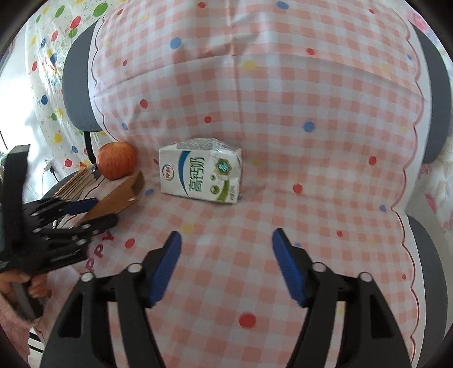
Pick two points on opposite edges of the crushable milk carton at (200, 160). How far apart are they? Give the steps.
Actual span ≈ 7.9 cm
Edges: (196, 198), (203, 138)
Apparent span = √((203 − 196)² + (198 − 138)²) = 60 px
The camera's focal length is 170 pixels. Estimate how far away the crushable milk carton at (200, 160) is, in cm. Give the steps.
Depth = focal length × actual span / apparent span = 170 × 7.9 / 60 = 22.4 cm
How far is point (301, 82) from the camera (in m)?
0.152
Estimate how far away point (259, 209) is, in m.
0.207
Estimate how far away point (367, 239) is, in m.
0.165
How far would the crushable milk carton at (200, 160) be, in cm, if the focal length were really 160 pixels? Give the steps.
Depth = focal length × actual span / apparent span = 160 × 7.9 / 60 = 21.1 cm
